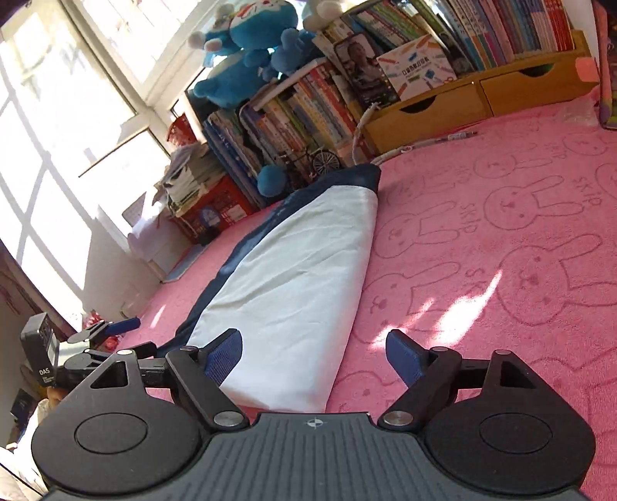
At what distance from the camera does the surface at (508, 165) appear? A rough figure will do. 28cm
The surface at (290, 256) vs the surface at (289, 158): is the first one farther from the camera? nope
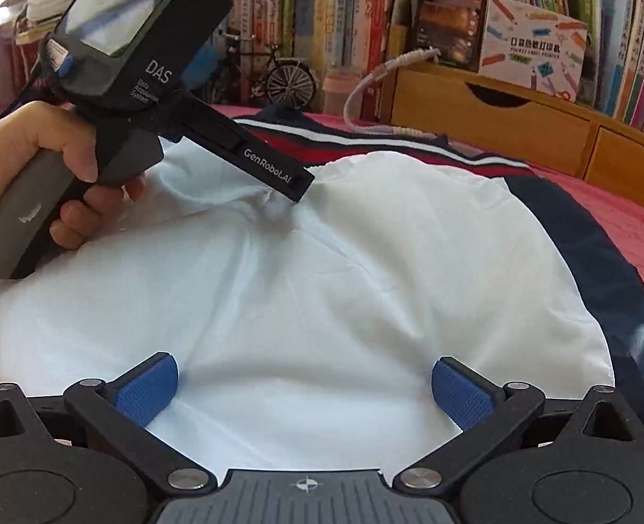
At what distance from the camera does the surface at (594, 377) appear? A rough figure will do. 12cm
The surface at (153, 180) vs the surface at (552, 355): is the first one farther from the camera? yep
